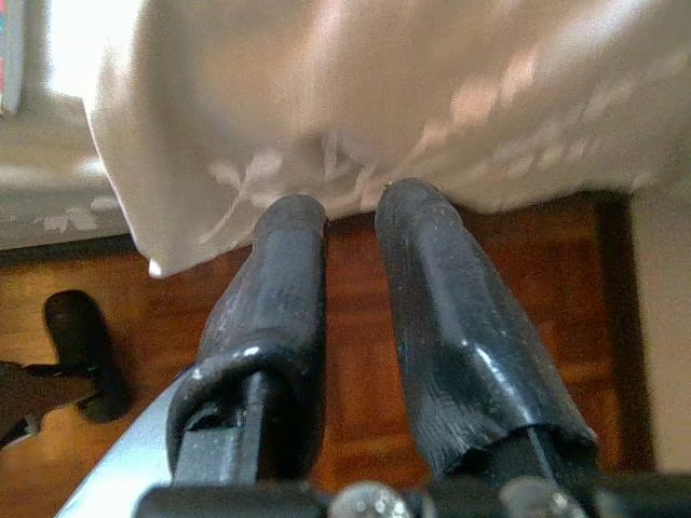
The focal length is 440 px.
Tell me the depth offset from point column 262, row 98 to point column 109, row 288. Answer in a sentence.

Behind point column 262, row 98, at a greater camera distance, sits point column 109, row 288, by 46.1 centimeters.

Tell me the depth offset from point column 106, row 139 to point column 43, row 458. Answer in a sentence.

Behind point column 106, row 139, at a greater camera distance, sits point column 43, row 458, by 45.9 centimeters.

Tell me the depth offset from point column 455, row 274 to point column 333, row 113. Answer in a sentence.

Behind point column 455, row 274, at a greater camera distance, sits point column 333, row 113, by 12.9 centimeters.

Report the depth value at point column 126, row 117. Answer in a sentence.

In this image, the depth of point column 126, row 117 is roughly 17.9 centimeters.

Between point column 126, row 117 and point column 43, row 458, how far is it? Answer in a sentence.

Point column 126, row 117 lies at a distance from point column 43, row 458 of about 69.6 centimeters.

